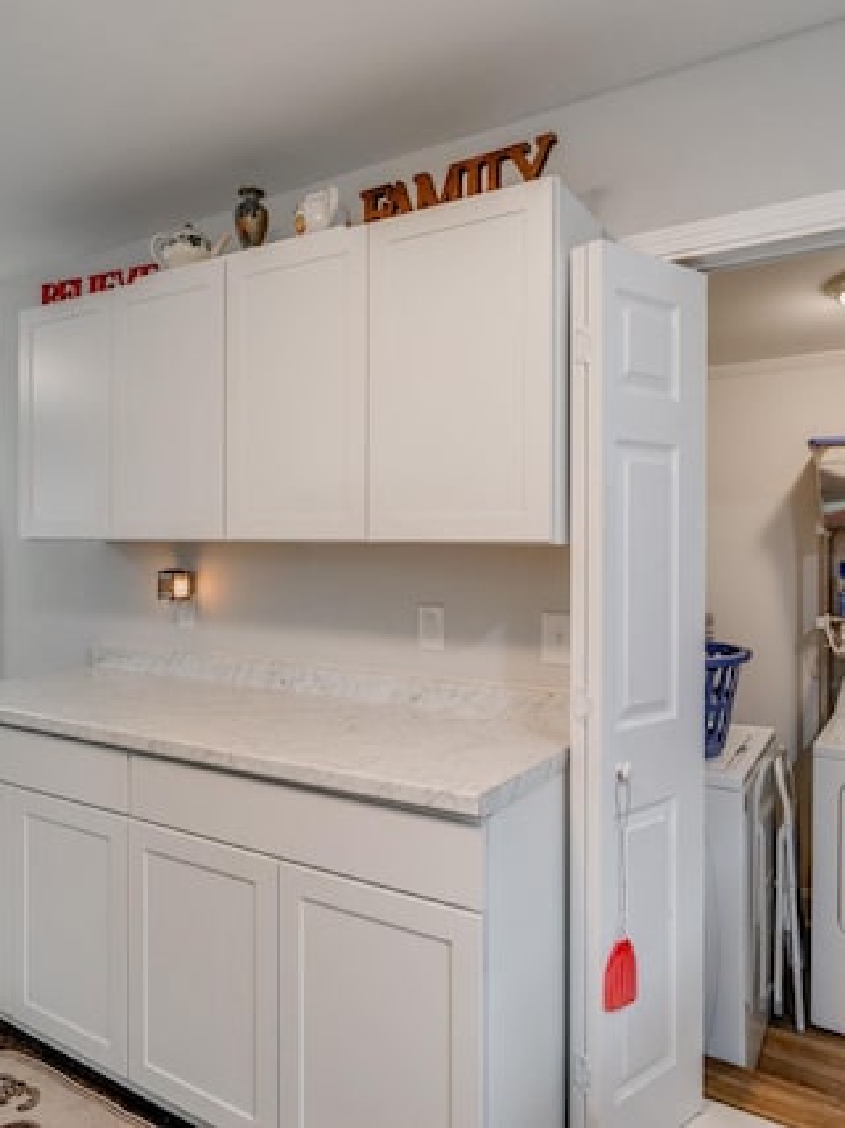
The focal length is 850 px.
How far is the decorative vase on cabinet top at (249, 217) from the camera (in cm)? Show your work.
Edge pixels: (251, 185), (251, 248)
Real span ≈ 17.9 cm
Span in the image = 248 - 185 = 63 px
Depth = focal length * real span / span in the image = 850 * 17.9 / 63 = 241.5 cm
